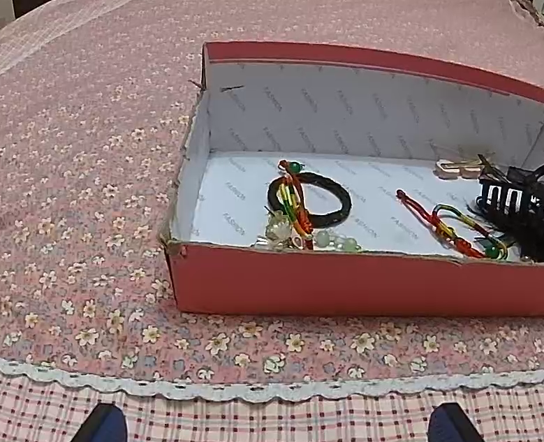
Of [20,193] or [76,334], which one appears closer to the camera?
[76,334]

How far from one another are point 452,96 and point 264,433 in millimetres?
268

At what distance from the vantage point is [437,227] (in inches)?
10.10

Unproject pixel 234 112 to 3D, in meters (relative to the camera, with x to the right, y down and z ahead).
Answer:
(-0.027, -0.080, 0.309)

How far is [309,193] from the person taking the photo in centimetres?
28.5

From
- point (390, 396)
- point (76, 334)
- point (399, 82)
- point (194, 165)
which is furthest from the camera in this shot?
point (399, 82)

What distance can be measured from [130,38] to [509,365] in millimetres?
625

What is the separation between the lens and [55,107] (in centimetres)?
38.9

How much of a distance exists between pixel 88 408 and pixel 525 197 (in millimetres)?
280

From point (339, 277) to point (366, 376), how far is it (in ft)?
0.15

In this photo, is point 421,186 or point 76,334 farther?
point 421,186

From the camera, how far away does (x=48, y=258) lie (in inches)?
9.02

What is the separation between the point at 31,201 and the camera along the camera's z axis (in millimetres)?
270

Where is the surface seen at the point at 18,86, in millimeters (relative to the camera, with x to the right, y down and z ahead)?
(-309, -182, 451)

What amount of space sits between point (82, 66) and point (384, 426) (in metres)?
0.52

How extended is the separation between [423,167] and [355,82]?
0.09m

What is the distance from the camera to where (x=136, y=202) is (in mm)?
268

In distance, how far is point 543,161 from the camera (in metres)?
0.31

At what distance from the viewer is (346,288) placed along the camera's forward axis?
19.0cm

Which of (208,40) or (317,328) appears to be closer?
(317,328)

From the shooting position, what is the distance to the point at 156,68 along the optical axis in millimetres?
463

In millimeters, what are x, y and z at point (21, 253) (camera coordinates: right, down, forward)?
(-153, 14, 232)

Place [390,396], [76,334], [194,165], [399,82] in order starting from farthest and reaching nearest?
[399,82] > [194,165] > [76,334] > [390,396]
